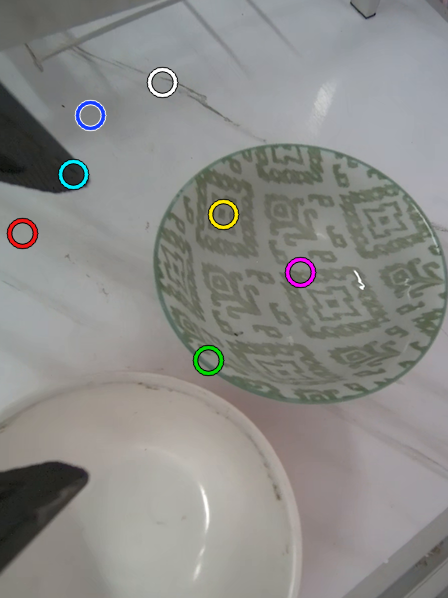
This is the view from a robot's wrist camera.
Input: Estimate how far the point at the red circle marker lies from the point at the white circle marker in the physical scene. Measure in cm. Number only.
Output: 13.4
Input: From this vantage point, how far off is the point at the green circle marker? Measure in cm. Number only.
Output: 12.7
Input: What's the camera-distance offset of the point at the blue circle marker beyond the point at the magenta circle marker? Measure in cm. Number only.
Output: 4.1
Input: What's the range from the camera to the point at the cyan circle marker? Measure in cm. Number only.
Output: 9.4
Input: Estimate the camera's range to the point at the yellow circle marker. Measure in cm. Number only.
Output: 17.4
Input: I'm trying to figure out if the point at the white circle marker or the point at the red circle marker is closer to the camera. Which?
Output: point at the red circle marker
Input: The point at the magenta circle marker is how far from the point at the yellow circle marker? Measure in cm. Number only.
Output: 5.1
